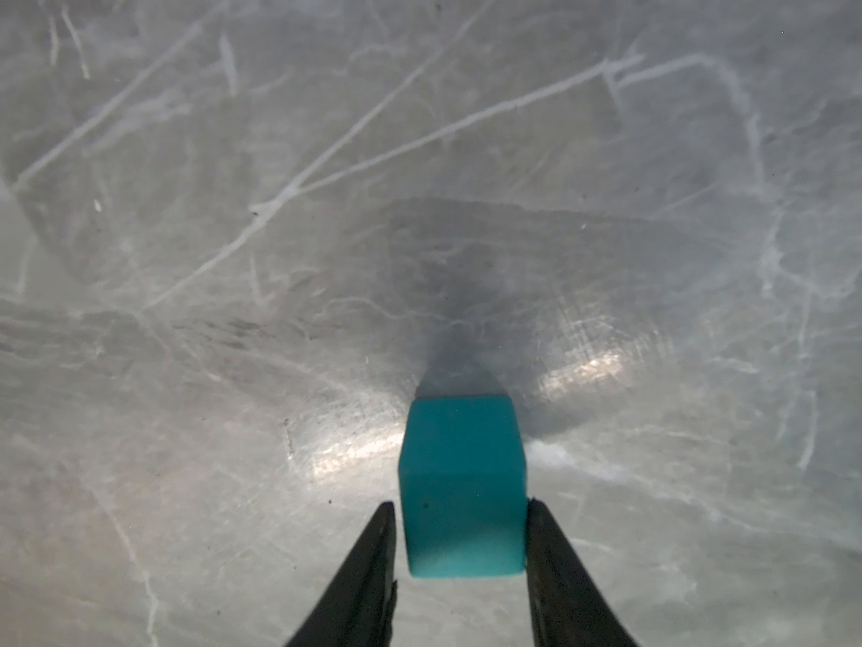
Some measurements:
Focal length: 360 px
The real width of the small teal painted wooden cube is roughly 2.9 centimetres.
The depth of the small teal painted wooden cube is 8.5 centimetres.
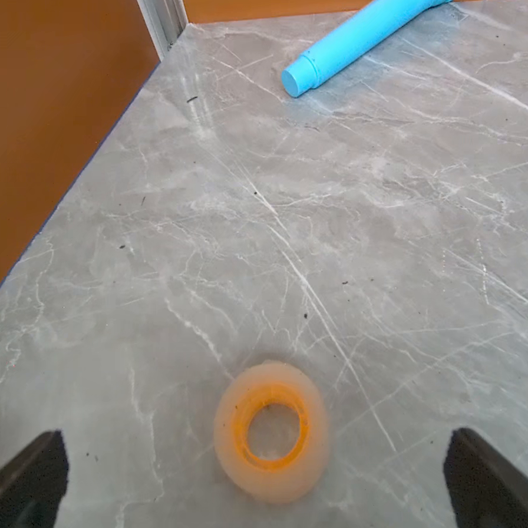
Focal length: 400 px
The real width of the small orange disc is roughly 5.1 centimetres.
The depth of the small orange disc is 16.2 centimetres.
